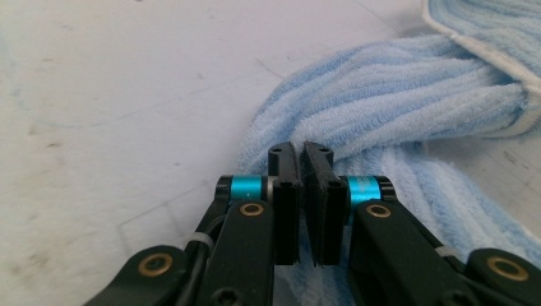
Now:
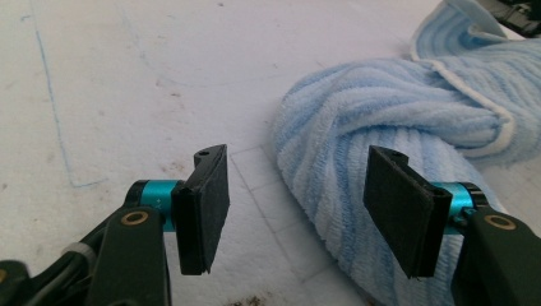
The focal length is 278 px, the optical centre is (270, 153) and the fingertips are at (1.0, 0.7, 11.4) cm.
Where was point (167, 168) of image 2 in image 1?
[22, 267]
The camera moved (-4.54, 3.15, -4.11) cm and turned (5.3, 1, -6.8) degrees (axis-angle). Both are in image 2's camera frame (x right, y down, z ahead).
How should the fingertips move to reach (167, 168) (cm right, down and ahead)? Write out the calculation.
In image 1: (22, 267)
Lens distortion: small
With the camera's turn undone = (22, 267) rotated by (-5.3, -1, 6.8) degrees = (-11, 268)
Parallax in x = -11 − 167 = -178 px
Pixels from centre = -11 − 270 = -281 px
Depth = (focal length × move right − pixels from centre × move ahead) ÷ parallax = (278 × (-4.54) − (-281) × (-4.11)) ÷ (-178) = (-1262.12 − 1154.91) ÷ (-178) = -2417.03 ÷ (-178) = 13.6 cm
Right of the camera = (x − centre x) × depth ÷ focal length = (167 − 270) × 13.6 ÷ 278 = -5.0 cm
Down from the camera = (y − centre y) × depth ÷ focal length = (168 − 153) × 13.6 ÷ 278 = 0.7 cm
From the fingertips = (right, down, depth) − fingertips = (-5.0, 0.7, 13.6) − (1.0, 0.7, 11.4) = (-6.0, 0.0, 2.2) cm
Between the fingers? no
